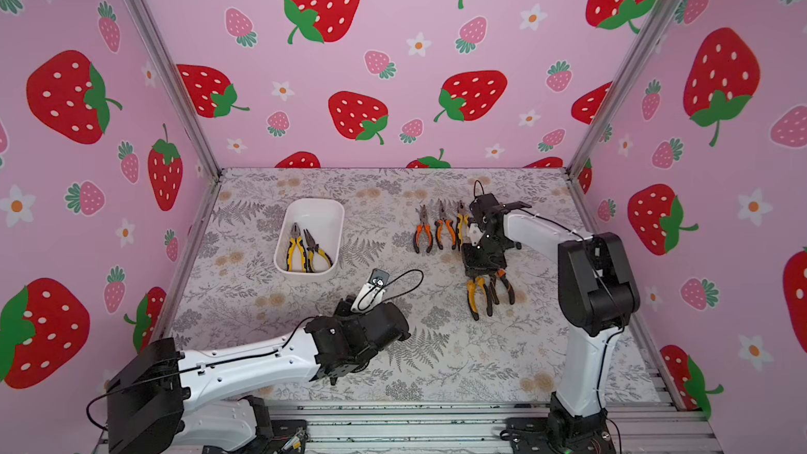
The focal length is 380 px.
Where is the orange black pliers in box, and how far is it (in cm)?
(438, 224), 108.8 cm
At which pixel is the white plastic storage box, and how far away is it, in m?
(324, 217), 1.096 m
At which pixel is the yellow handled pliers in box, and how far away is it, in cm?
(462, 217), 109.6 cm
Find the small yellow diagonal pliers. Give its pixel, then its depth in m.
(313, 248), 1.034 m
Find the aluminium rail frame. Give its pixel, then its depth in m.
(353, 444), 0.757 m
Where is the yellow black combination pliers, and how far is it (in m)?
(296, 237), 1.050 m
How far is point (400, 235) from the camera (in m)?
1.072
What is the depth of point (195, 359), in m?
0.454
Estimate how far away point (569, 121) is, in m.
1.127
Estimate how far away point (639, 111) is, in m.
0.960
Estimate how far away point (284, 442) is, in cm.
73.6
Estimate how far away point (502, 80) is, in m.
1.028
